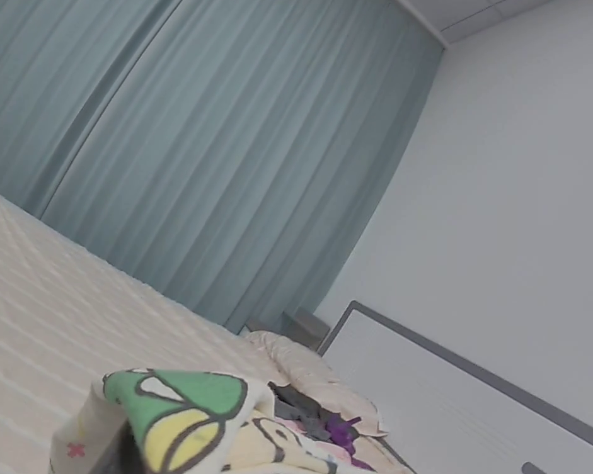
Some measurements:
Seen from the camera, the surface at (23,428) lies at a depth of 0.9 ft.
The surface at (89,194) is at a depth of 4.8 ft.
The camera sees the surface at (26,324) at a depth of 1.6 ft.
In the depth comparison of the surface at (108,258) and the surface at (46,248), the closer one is the surface at (46,248).
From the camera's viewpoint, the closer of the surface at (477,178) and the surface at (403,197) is the surface at (477,178).
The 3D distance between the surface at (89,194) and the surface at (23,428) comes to 4.8 ft.
